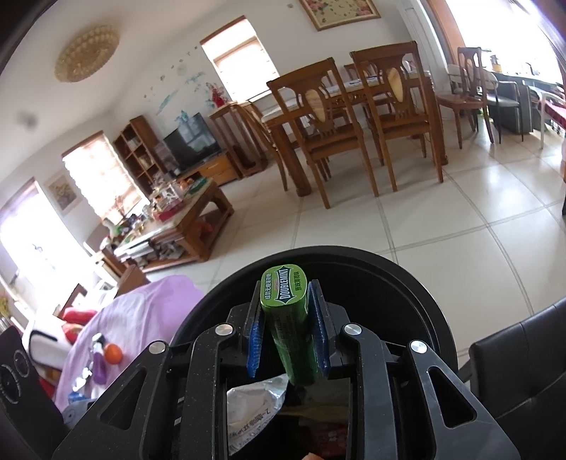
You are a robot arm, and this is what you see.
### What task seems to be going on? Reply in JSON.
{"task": "holding an item over a dark round container, either putting it in or taking it out"}

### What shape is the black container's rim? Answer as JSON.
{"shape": "round"}

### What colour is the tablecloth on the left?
The tablecloth is light purple.

### distance camera the orange fruit near column 113, row 354
In cm, please. Answer in JSON.
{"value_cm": 23}

### How far away from the viewer does the spot near column 283, row 294 sit in cm? Answer in JSON.
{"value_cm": 10}

### Find the distance between point column 443, row 262 and the camera. In cm, please. Answer in JSON.
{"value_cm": 87}

